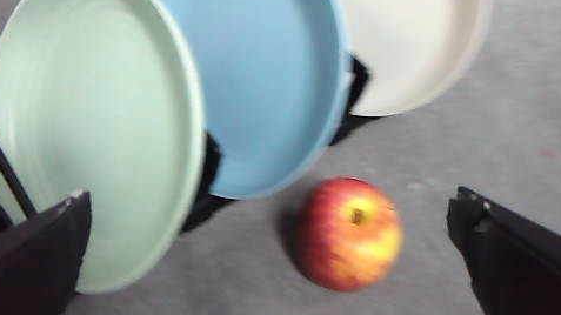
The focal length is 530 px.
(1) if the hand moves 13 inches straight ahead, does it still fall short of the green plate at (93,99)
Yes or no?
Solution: no
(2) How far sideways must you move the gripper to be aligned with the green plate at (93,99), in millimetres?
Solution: Roughly 123 millimetres to the left for the green plate at (93,99).
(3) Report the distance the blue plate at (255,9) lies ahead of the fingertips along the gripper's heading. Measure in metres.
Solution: Something like 0.289 metres.
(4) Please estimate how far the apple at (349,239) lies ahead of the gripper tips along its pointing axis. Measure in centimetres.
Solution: The apple at (349,239) is 18.8 centimetres ahead.
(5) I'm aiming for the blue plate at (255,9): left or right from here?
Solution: Looks like left.
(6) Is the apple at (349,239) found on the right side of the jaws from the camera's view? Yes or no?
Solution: yes
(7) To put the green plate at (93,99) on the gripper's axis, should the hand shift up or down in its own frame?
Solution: For pointing at the green plate at (93,99), the required vertical shift in the gripper frame is down.
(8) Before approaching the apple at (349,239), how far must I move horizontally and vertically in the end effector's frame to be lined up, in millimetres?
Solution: In the gripper's frame, pointing the fingers straight at the apple at (349,239) calls for a shift of 51 millimetres to the right and 141 millimetres down.
